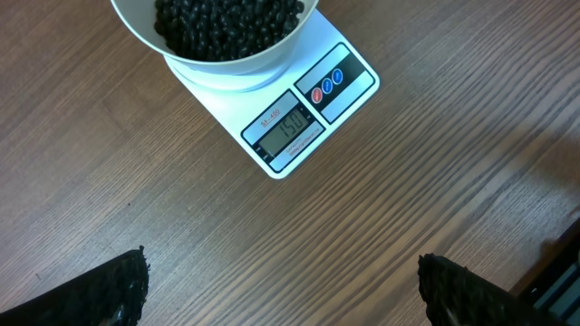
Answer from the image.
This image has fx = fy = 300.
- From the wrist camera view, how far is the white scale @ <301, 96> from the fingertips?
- 22.4 centimeters
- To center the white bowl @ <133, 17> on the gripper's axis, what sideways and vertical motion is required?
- left 12.3 centimeters / up 7.5 centimeters
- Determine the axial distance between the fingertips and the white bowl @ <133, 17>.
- 18.4 centimeters
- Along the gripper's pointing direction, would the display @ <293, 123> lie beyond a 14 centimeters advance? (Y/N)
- Y
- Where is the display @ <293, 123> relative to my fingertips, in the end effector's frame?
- right 0.2 centimeters / down 2.1 centimeters / forward 21.1 centimeters
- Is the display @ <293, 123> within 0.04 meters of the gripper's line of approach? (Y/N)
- Y
